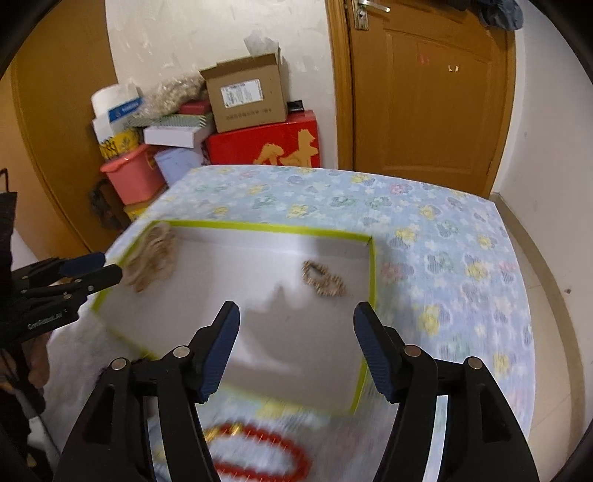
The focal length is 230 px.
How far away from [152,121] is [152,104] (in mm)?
71

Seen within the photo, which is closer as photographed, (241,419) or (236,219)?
(241,419)

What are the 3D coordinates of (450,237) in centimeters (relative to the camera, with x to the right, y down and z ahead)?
(18.5, -1.4, 22.6)

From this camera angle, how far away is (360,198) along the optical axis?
0.961 ft

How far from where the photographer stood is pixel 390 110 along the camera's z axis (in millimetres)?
708

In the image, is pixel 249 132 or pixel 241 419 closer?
pixel 241 419

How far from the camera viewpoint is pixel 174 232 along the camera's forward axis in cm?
24.8

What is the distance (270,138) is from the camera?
70.2cm

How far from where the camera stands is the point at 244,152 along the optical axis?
73.4 centimetres

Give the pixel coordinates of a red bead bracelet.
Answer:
(259, 456)

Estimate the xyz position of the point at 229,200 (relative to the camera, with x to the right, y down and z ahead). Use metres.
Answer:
(-0.099, -0.073, 0.329)

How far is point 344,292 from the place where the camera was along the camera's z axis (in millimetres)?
195

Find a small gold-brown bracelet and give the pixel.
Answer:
(323, 279)

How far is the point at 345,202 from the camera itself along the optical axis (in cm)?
28.9

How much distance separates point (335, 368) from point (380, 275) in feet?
0.322

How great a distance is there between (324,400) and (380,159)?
3.122ft

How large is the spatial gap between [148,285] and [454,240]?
0.364 meters

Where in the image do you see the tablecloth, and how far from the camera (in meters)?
(445, 237), 0.226 meters

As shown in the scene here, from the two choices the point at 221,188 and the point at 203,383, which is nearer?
the point at 203,383

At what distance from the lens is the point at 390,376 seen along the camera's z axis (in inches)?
2.53
